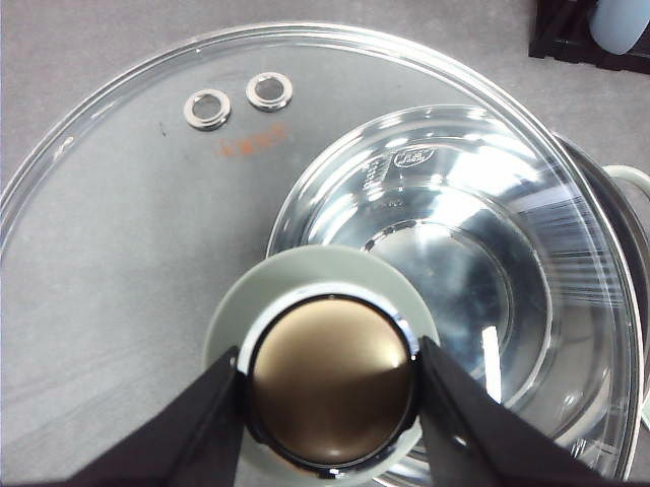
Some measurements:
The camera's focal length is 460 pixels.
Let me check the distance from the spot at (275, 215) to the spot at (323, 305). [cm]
roughly 33.0cm

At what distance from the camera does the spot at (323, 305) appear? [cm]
Its depth is about 10.9cm.

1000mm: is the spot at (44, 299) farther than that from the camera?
Nope

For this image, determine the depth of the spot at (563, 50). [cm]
I'd say 46.7cm.

